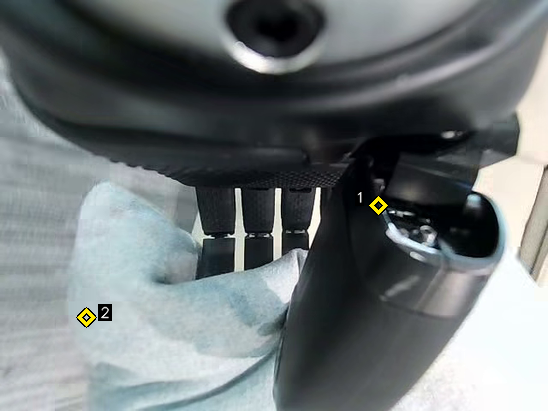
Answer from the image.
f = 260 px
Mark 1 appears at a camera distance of 61 mm.
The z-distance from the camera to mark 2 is 93 mm.
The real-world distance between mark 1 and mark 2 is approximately 105 mm.
